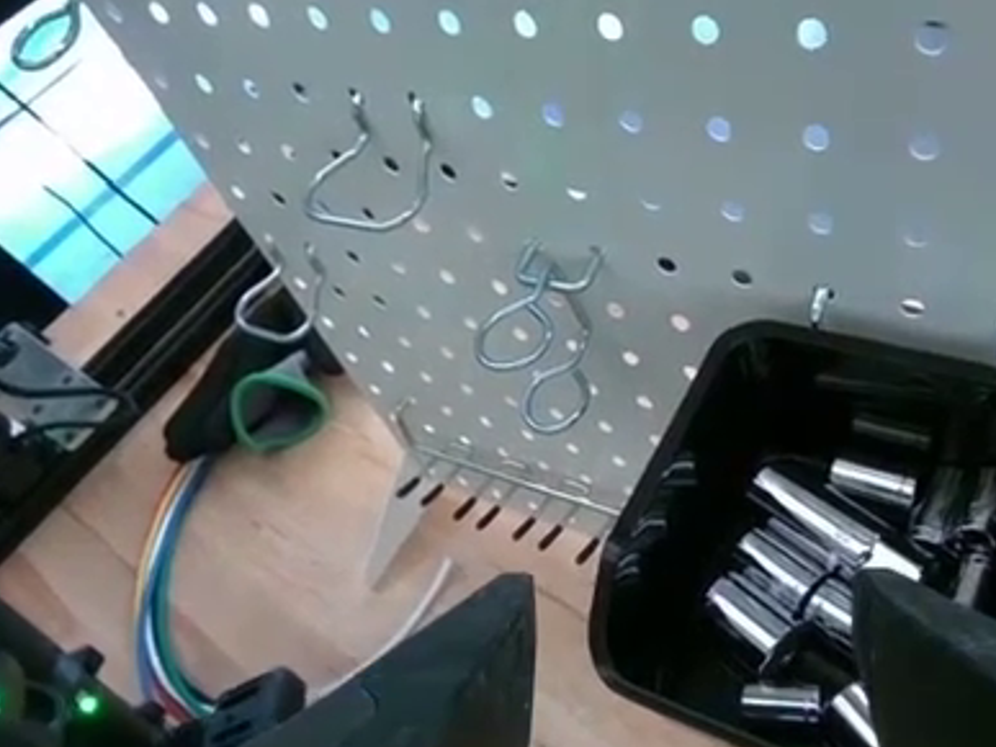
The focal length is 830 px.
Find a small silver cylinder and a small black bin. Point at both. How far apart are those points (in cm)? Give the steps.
Small silver cylinder: pixel (775, 704), depth ≈ 22.2 cm
Small black bin: pixel (793, 379), depth ≈ 25.4 cm
Difference in the image plane ≈ 9.1 cm
Depth difference = 25.4 - 22.2 = 3.2 cm
Distance = √(difference in the image plane² + depth difference²) = √(9.1² + 3.2²) = 9.6 cm
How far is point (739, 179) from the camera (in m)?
0.222
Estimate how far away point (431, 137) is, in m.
0.266
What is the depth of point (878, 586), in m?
0.099
